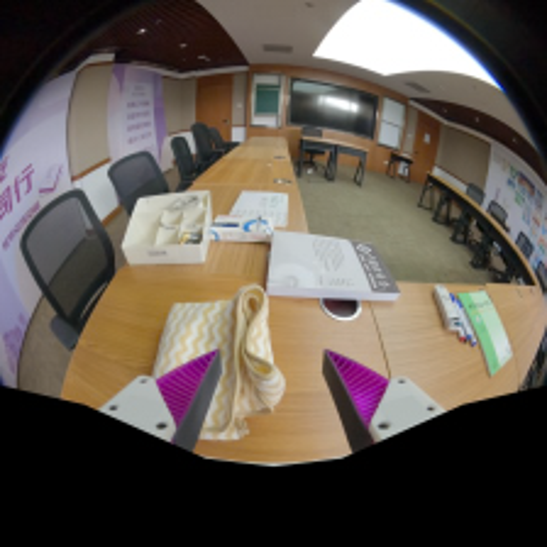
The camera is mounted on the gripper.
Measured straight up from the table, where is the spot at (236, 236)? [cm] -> The spot at (236, 236) is 1.6 centimetres above the table.
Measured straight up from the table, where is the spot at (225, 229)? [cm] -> Relative to the table, the height of the spot at (225, 229) is 3.1 centimetres.
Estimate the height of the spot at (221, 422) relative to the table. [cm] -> Relative to the table, the height of the spot at (221, 422) is 2.8 centimetres.
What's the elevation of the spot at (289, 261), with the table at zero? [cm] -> Measured up from the table, the spot at (289, 261) is at 2.5 centimetres.
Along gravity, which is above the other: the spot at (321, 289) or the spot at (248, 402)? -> The one that's higher is the spot at (248, 402).
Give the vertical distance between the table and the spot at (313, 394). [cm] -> Measured up from the table, the spot at (313, 394) is at 0.0 centimetres.
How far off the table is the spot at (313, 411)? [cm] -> The spot at (313, 411) is 0.0 centimetres above the table.
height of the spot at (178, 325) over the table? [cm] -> The spot at (178, 325) is 2.9 centimetres above the table.
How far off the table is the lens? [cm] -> The camera is 30.8 centimetres above the table.
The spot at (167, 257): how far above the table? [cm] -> Relative to the table, the height of the spot at (167, 257) is 1.9 centimetres.
